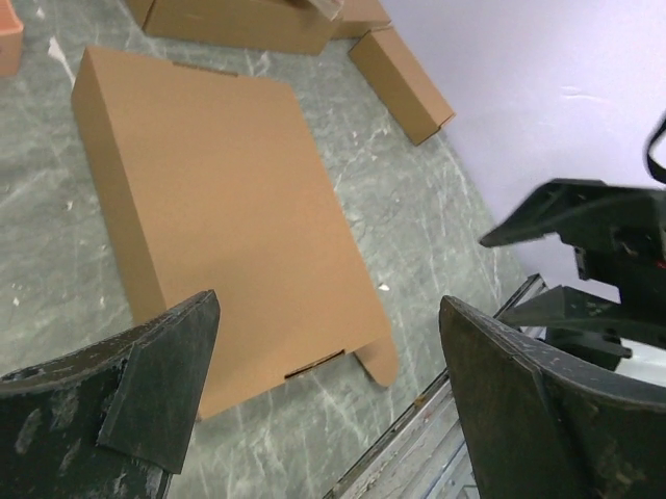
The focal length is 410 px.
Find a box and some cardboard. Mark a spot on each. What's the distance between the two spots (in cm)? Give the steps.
Box: pixel (266, 25), depth: about 46.3 cm
Cardboard: pixel (219, 200), depth: about 29.2 cm
Offset across the image: about 22.3 cm
Depth offset = 46.3 - 29.2 = 17.1 cm
Straight-line distance = sqrt(offset across the image^2 + depth offset^2) = sqrt(22.3^2 + 17.1^2) = 28.1 cm
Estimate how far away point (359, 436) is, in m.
0.366
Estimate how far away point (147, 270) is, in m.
0.252
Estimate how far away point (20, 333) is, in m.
0.241
